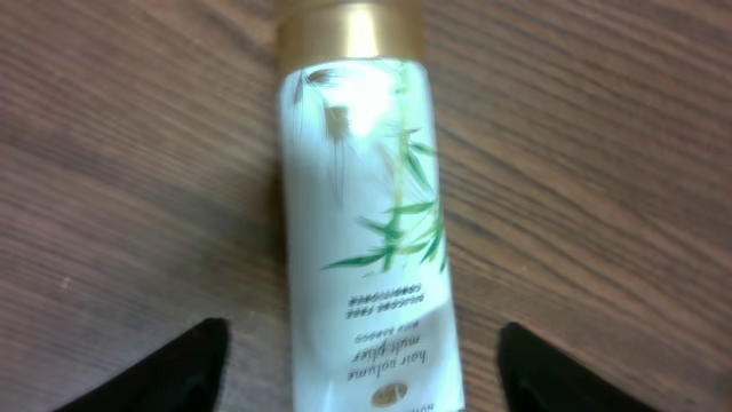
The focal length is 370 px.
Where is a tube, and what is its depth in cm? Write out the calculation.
Location: (374, 331)
Edge pixels: (286, 209), (440, 202)
Span in pixels = √((440 - 286)² + (209 - 202)²) = 154 px
Physical span ≈ 4.8 cm
Distance = focal length · physical span / span in pixels = 370 · 4.8 / 154 = 11.5 cm
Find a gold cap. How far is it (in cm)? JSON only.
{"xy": [332, 29], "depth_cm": 11.0}
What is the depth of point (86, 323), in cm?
13.0
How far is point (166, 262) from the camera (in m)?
0.136
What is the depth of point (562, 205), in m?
0.168
